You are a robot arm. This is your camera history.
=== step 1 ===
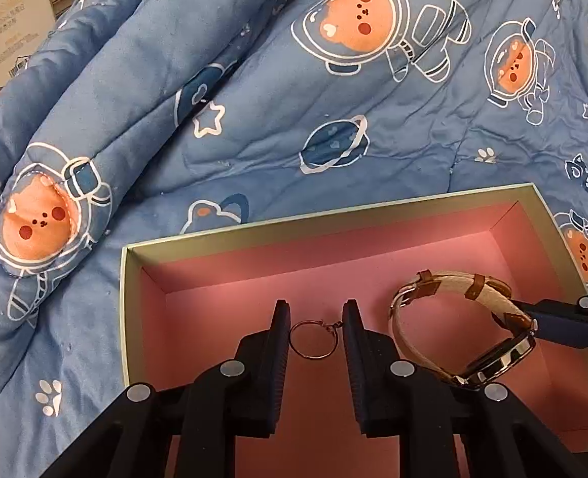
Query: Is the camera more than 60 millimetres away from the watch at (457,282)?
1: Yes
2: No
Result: 1
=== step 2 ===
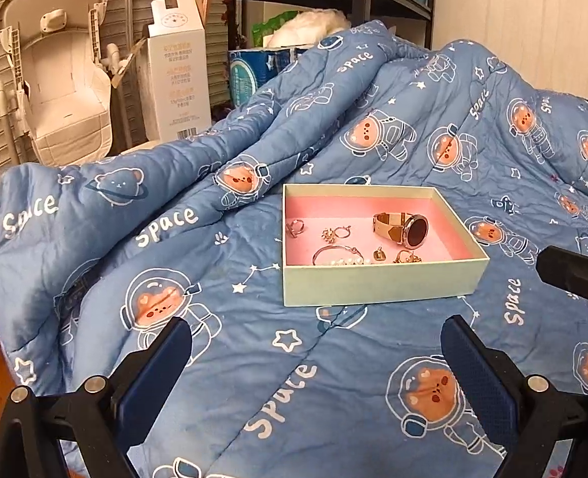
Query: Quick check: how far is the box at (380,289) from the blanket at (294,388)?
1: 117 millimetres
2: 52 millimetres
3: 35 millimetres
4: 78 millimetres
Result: 1
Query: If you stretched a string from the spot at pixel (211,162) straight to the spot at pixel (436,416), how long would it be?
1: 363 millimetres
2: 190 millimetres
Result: 1
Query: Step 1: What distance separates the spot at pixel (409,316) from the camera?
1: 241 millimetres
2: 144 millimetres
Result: 2
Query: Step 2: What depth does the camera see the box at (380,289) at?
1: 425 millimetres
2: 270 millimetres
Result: 2
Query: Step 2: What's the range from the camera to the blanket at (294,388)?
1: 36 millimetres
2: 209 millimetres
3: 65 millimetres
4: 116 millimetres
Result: 2
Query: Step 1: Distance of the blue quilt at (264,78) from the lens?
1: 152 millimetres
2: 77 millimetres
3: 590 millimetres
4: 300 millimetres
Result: 1
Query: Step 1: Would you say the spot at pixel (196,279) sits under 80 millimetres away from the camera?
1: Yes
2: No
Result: 2
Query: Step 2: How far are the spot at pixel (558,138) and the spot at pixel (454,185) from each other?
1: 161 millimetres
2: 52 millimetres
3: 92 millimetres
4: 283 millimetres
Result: 4
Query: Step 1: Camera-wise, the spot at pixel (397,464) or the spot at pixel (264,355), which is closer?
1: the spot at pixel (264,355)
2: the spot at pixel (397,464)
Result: 1
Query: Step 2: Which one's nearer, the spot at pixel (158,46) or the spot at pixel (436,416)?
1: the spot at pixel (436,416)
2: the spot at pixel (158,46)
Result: 1
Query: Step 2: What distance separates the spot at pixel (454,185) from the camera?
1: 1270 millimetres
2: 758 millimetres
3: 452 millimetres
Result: 3
